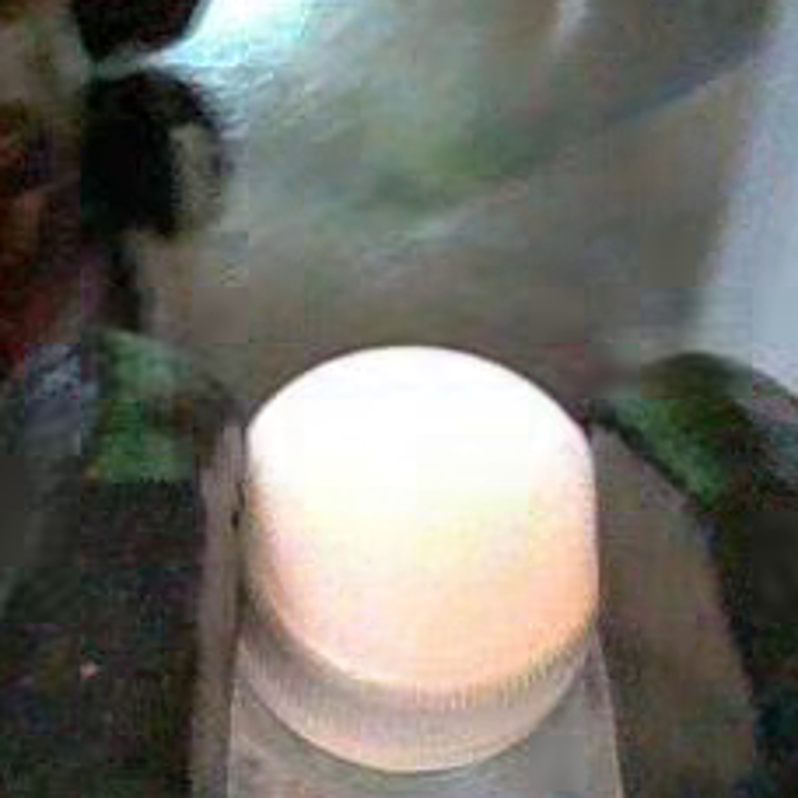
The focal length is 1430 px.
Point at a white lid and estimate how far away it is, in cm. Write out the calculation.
Pixel: (418, 537)
Edges: (412, 769), (429, 352)
Span in the image = √((429 − 412)² + (769 − 352)²) = 417 px
Real span ≈ 2.8 cm
Distance = focal length × real span / span in the image = 1430 × 2.8 / 417 = 9.6 cm
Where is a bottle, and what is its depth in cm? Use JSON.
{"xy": [386, 439], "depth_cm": 9.5}
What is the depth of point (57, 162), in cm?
42.0
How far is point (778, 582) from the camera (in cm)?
7.0
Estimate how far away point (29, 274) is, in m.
0.42
